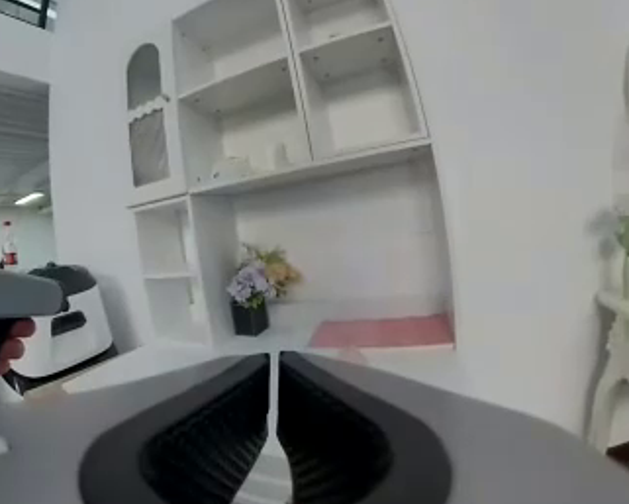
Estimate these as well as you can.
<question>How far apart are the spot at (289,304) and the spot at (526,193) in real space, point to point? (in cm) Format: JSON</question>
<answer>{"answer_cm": 84.6}</answer>
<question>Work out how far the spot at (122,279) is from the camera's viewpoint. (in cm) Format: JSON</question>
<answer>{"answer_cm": 127.8}</answer>
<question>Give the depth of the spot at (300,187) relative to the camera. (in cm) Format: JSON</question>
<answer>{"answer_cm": 99.5}</answer>
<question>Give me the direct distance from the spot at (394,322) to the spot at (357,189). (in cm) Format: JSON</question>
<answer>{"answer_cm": 43.6}</answer>
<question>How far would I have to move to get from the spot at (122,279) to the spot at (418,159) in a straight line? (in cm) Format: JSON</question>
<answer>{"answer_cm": 139.0}</answer>
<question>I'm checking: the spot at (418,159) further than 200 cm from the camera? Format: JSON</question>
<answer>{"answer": false}</answer>
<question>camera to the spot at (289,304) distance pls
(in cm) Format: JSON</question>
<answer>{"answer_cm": 105.2}</answer>
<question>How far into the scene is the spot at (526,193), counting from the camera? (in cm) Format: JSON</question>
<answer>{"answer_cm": 79.4}</answer>
